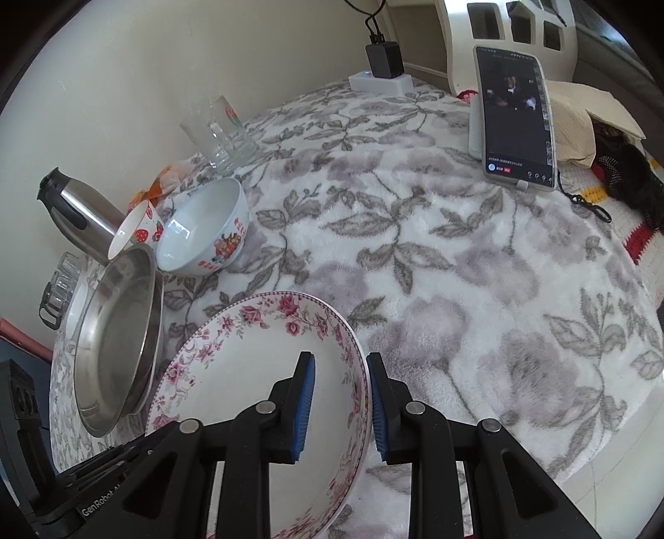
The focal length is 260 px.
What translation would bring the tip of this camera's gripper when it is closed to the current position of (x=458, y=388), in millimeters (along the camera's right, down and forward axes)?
(72, 21, 4)

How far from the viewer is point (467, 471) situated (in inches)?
2.38

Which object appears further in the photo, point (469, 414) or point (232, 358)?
point (232, 358)

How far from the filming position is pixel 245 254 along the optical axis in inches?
9.42

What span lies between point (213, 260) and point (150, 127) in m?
0.530

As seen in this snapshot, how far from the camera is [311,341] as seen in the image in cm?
16.1

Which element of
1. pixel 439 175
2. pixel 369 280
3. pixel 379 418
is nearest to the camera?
pixel 379 418

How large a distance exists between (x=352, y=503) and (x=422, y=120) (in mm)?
389

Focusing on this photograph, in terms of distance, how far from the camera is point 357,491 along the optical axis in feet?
0.401

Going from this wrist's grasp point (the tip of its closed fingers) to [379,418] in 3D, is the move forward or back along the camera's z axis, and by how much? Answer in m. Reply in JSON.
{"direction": "back", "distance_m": 0.049}

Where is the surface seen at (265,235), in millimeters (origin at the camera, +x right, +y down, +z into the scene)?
(-70, -57, 242)

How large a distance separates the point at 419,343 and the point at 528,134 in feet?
0.701

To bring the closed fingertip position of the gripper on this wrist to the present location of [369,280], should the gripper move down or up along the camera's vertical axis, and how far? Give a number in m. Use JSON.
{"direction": "up", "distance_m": 0.046}

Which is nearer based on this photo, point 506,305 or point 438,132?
point 506,305

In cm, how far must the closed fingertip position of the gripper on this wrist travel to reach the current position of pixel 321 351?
2.5

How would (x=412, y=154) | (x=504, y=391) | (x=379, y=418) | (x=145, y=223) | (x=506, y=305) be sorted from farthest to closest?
(x=145, y=223)
(x=412, y=154)
(x=506, y=305)
(x=504, y=391)
(x=379, y=418)

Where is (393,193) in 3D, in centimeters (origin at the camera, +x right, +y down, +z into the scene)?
(5.1, -8.8, 21.3)

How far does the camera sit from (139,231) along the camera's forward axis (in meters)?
0.266

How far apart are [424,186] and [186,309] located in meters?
0.261

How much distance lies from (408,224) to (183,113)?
0.582 m

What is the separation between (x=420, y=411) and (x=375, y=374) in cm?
2.8

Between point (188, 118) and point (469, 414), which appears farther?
point (188, 118)

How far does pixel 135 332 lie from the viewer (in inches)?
8.59

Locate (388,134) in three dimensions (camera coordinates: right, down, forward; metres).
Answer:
(0.062, -0.189, 0.260)

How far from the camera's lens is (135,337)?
21.4 centimetres

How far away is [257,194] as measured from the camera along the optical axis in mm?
280

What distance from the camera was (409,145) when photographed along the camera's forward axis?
0.785ft
